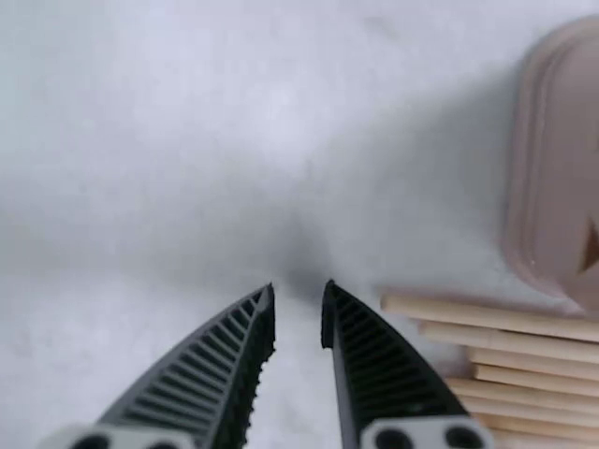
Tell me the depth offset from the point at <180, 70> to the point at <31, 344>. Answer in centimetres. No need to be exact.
2
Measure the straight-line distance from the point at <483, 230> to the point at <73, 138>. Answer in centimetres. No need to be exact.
12
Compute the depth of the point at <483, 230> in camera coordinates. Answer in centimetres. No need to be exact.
13
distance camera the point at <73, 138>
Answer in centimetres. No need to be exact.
12
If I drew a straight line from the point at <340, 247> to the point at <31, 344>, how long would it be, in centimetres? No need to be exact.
11
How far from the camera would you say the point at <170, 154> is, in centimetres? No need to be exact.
12
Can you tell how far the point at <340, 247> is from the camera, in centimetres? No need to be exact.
13
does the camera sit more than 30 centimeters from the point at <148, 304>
No
